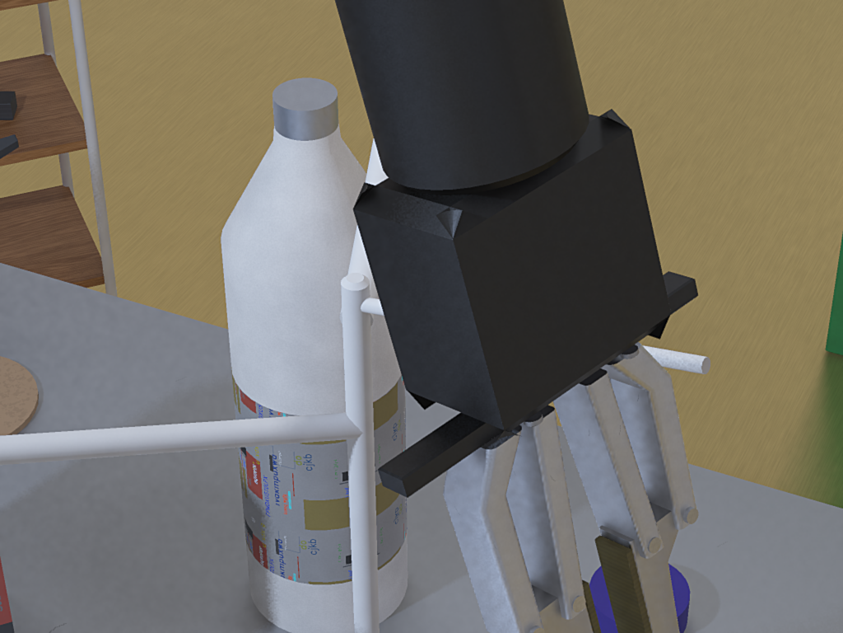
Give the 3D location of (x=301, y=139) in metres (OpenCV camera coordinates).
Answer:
(-0.055, -0.081, 0.895)

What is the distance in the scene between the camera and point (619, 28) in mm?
3548

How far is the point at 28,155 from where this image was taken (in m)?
2.15

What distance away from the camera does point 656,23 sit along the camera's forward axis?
3.56 m

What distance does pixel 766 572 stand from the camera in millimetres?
1087

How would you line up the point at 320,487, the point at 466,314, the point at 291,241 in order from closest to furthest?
the point at 466,314
the point at 291,241
the point at 320,487

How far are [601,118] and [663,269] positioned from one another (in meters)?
2.50

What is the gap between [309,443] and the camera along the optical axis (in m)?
0.97

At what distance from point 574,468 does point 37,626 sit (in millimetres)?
325

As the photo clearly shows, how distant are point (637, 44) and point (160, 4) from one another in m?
0.89

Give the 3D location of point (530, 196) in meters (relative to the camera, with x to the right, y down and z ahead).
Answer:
(0.025, -0.028, 0.451)

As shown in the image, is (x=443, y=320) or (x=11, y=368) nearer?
(x=443, y=320)

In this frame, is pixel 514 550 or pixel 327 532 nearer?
pixel 514 550

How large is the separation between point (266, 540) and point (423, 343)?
0.57 m

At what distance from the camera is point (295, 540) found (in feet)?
3.31

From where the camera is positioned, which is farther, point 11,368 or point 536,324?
point 11,368

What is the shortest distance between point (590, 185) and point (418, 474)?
0.08m

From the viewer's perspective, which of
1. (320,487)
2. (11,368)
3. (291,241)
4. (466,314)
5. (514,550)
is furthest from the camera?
(11,368)

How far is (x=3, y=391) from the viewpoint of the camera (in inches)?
47.75

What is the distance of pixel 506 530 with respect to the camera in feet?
1.59

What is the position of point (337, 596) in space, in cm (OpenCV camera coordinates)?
(-4.5, 14.8, 103.1)

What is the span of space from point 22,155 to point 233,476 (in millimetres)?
1084

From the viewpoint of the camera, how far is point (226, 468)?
1.16 metres
